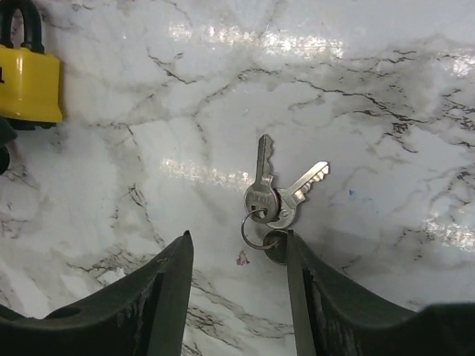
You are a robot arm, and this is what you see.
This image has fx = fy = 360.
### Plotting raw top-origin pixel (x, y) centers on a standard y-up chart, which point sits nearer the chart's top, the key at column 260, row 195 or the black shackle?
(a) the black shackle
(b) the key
b

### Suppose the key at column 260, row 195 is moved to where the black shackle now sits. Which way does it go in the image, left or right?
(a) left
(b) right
a

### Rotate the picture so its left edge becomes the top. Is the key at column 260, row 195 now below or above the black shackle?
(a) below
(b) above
a

